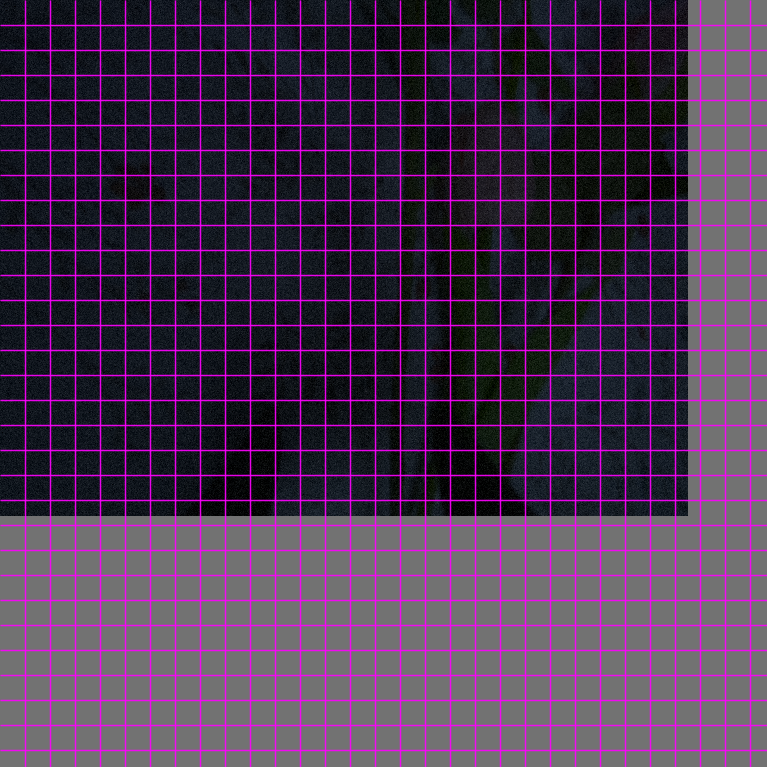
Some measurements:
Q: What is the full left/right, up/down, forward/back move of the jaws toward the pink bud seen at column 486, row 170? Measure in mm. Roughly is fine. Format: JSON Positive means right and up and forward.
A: {"right_mm": 48, "up_mm": 68, "forward_mm": 44}
